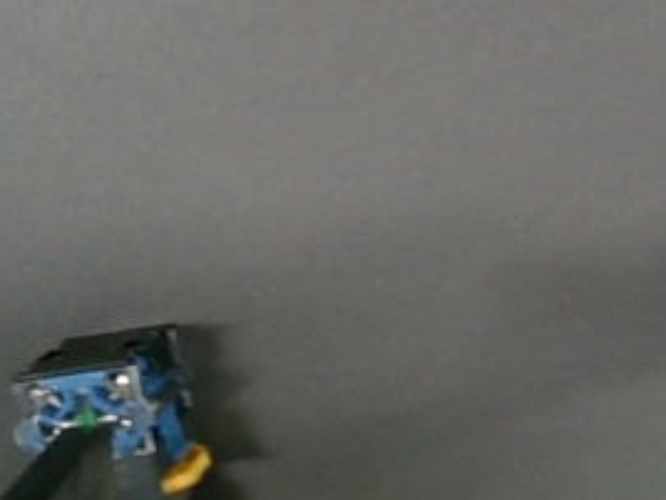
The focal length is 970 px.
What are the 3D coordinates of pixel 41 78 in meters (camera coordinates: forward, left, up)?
(0.261, 0.077, 0.046)

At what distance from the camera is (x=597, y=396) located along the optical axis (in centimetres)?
26.2

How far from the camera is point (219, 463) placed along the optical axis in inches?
11.41

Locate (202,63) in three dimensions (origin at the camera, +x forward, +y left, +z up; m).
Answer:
(0.252, 0.034, 0.049)

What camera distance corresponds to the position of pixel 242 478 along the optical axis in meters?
0.290

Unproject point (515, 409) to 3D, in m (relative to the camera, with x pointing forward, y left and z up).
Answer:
(0.268, -0.051, -0.043)

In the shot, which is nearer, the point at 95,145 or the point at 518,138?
the point at 518,138

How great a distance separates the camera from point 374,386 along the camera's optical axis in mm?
273

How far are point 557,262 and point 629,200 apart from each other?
0.025 meters

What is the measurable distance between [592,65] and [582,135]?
1.8 centimetres

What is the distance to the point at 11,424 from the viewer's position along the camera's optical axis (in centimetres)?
29.7

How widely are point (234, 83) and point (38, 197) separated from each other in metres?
0.065

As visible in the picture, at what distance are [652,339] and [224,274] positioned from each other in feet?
0.382

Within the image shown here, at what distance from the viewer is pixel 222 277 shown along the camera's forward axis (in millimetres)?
270

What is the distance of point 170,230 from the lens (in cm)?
26.8

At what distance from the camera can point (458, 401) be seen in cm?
27.0

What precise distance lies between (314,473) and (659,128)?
0.449 ft

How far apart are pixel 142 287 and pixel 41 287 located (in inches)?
1.15

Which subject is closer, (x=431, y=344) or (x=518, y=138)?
(x=518, y=138)

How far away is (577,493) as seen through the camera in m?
0.273
